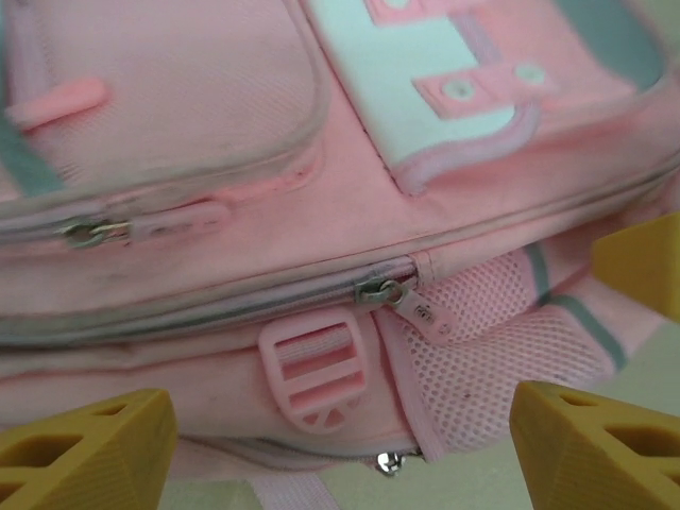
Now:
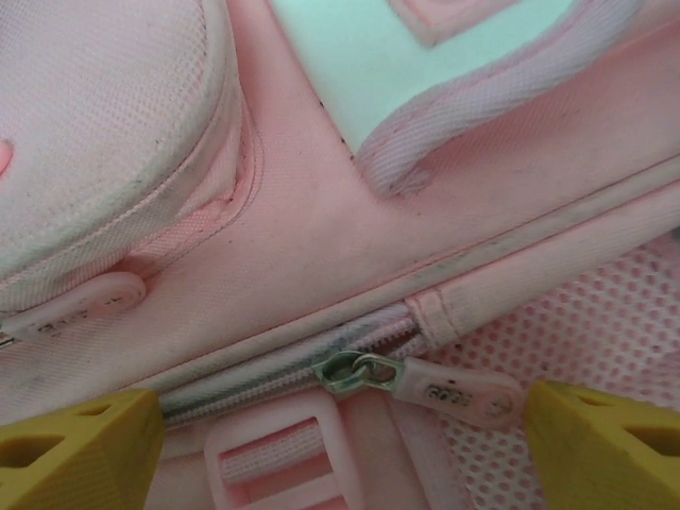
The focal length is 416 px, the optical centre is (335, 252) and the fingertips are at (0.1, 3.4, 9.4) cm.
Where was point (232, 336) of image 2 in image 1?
[303, 260]
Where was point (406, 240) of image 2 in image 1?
[413, 221]
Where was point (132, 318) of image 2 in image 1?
[218, 238]
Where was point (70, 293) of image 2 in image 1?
[185, 209]
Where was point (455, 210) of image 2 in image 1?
[439, 210]
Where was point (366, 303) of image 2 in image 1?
[388, 253]
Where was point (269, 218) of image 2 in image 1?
[329, 191]
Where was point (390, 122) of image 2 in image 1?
[421, 153]
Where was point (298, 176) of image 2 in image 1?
[350, 171]
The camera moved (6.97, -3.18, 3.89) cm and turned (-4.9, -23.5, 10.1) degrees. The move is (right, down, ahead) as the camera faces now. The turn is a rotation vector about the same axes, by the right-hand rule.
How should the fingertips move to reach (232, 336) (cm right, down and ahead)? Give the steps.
Match in image 1: (303, 260)
Lens distortion: small
Corrected for the turn = (303, 260) rotated by (4.9, 23.5, -10.1) degrees = (477, 214)
Shift in x = 477 − 232 = 245 px
Pixels from centre = 477 − 335 = 142 px
Depth = (focal length × move right − pixels from centre × move ahead) ÷ shift = (416 × 6.97 − 142 × 3.89) ÷ 245 = (2899.52 − 552.38) ÷ 245 = 2347.14 ÷ 245 = 9.6 cm
Right of the camera = (x − centre x) × depth ÷ focal length = (232 − 335) × 9.6 ÷ 416 = -2.4 cm
Down from the camera = (y − centre y) × depth ÷ focal length = (336 − 252) × 9.6 ÷ 416 = 1.9 cm
From the fingertips = (right, down, depth) − fingertips = (-2.4, 1.9, 9.6) − (0.1, 3.4, 9.4) = (-2.5, -1.5, 0.2) cm
If I closed now, would that point be between the fingertips? maybe
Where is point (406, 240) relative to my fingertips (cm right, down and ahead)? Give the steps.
Match in image 1: (413, 221)
Lens distortion: small
Corrected for the turn = (413, 221) rotated by (4.9, 23.5, -10.1) degrees = (606, 142)
Shift in x = 606 − 406 = 200 px
Pixels from centre = 606 − 335 = 271 px
Depth = (focal length × move right − pixels from centre × move ahead) ÷ shift = (416 × 6.97 − 271 × 3.89) ÷ 200 = (2899.52 − 1054.19) ÷ 200 = 1845.33 ÷ 200 = 9.2 cm
Right of the camera = (x − centre x) × depth ÷ focal length = (406 − 335) × 9.2 ÷ 416 = 1.6 cm
Down from the camera = (y − centre y) × depth ÷ focal length = (240 − 252) × 9.2 ÷ 416 = -0.3 cm
From the fingertips = (right, down, depth) − fingertips = (1.6, -0.3, 9.2) − (0.1, 3.4, 9.4) = (1.5, -3.7, -0.2) cm
If I closed now, would that point be between the fingertips? no
